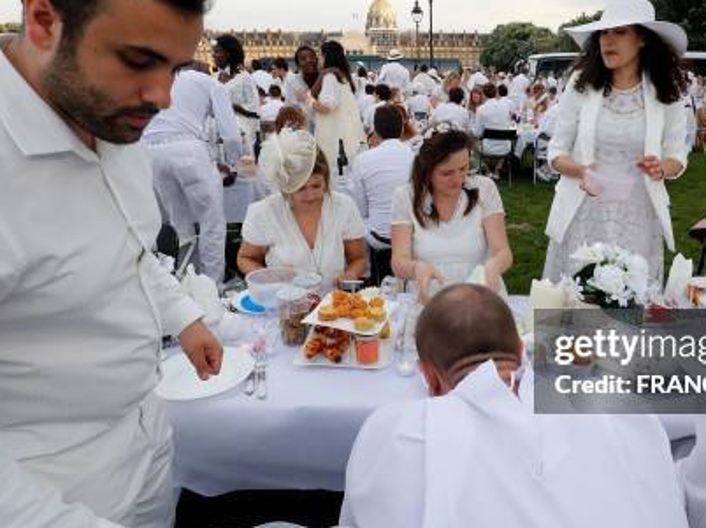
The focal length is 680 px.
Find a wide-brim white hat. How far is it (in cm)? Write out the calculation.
Position in the image: (631, 18)
Edges: (566, 28), (684, 30)
Apparent size = sqrt((684 - 566)^2 + (30 - 28)^2) = 118 px
True size: about 38.1 cm
Distance = focal length * true size / apparent size = 680 * 38.1 / 118 = 219.6 cm
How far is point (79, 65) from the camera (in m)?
0.89
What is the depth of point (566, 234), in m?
2.41
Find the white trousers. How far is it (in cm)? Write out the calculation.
Position in the image: (192, 199)
Edges: (171, 141), (222, 281)
Apparent size = sqrt((222 - 171)^2 + (281 - 141)^2) = 149 px
True size: about 74.0 cm
Distance = focal length * true size / apparent size = 680 * 74.0 / 149 = 337.7 cm
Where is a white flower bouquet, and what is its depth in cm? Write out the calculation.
Position in the image: (613, 278)
Edges: (571, 258), (655, 295)
Apparent size = sqrt((655 - 571)^2 + (295 - 258)^2) = 92 px
True size: about 21.6 cm
Distance = focal length * true size / apparent size = 680 * 21.6 / 92 = 159.7 cm
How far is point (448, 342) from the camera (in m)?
1.17
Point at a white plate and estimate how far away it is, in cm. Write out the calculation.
Position in the image: (350, 356)
Edges: (292, 362), (392, 351)
Apparent size = sqrt((392 - 292)^2 + (362 - 351)^2) = 101 px
True size: about 24.8 cm
Distance = focal length * true size / apparent size = 680 * 24.8 / 101 = 167.0 cm
